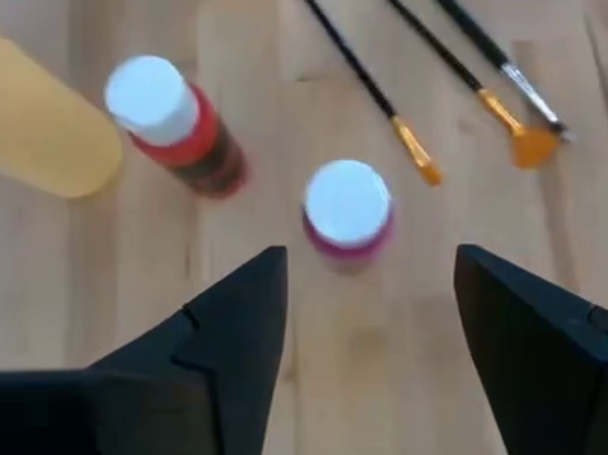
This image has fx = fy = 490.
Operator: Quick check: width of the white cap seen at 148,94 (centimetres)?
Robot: About 2.7 cm.
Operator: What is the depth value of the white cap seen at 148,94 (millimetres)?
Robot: About 167 mm.
